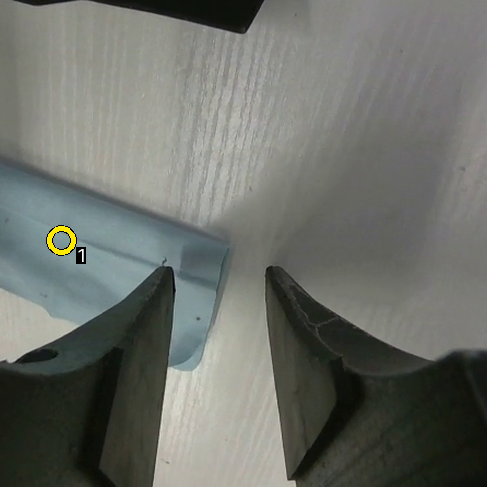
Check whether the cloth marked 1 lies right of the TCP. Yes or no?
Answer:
No.
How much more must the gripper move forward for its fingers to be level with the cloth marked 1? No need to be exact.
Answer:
28 millimeters.
